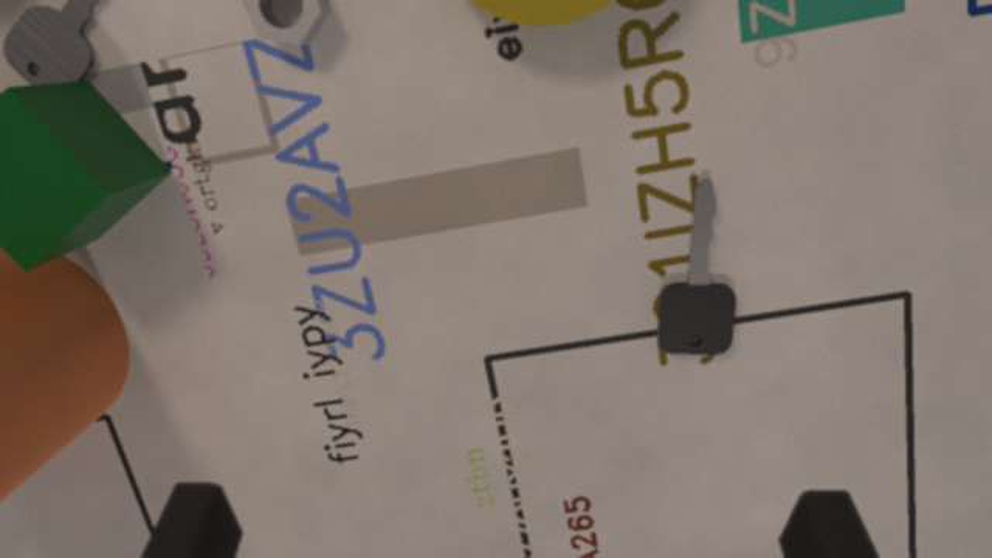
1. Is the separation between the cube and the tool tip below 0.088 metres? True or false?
False.
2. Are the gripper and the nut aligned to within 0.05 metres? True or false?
False.
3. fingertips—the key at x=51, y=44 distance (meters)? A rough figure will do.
The distance from the fingertips to the key at x=51, y=44 is 0.19 metres.
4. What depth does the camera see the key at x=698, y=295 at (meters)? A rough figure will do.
By my estimate, the key at x=698, y=295 is 0.23 metres from the camera.
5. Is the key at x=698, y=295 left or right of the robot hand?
In this image, the key at x=698, y=295 sits on the gripper's right.
